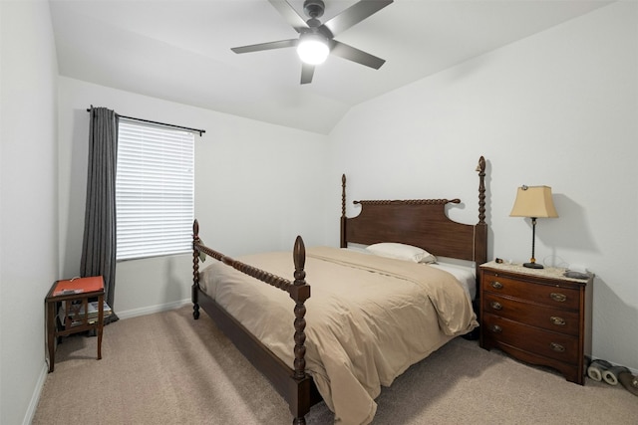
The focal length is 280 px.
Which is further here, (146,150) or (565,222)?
(146,150)

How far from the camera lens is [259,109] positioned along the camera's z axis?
407cm

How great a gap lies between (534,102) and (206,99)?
11.9ft

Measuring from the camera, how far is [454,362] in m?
2.35

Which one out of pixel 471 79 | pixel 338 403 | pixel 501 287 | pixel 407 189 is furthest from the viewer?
pixel 407 189

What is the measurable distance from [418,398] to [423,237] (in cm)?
191

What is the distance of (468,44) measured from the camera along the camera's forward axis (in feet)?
9.28

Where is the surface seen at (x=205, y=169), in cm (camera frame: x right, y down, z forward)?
(-152, -58, 382)

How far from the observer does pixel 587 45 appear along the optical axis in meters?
2.39

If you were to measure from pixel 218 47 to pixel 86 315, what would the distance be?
2.75m

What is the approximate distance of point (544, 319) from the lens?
7.23 feet

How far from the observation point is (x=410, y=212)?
3.59 metres

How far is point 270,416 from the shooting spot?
1733 millimetres

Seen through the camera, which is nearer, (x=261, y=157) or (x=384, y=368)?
(x=384, y=368)

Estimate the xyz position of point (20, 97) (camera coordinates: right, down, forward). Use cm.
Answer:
(-161, -62, 154)

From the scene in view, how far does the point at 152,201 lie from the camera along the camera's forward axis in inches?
136

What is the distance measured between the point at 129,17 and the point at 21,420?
2.92 metres

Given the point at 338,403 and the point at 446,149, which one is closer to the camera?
the point at 338,403

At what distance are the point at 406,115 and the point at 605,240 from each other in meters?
2.38

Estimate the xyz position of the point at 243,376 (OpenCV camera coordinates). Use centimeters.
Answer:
(-57, 124, 214)

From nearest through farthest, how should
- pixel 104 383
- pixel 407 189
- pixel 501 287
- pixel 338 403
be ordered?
pixel 338 403 → pixel 104 383 → pixel 501 287 → pixel 407 189

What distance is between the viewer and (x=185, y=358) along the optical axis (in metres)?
2.40

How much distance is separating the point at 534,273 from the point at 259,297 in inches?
85.6
